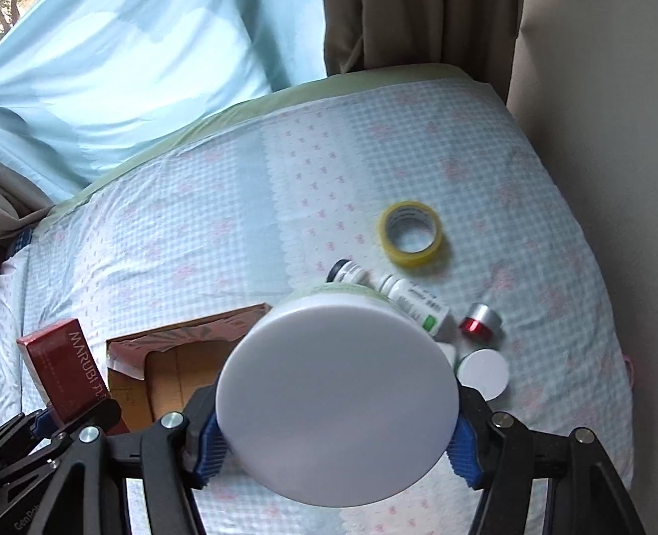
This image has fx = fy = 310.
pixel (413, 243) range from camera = 46.8 cm
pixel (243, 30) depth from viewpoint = 64.8 cm
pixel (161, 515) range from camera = 3.9 cm
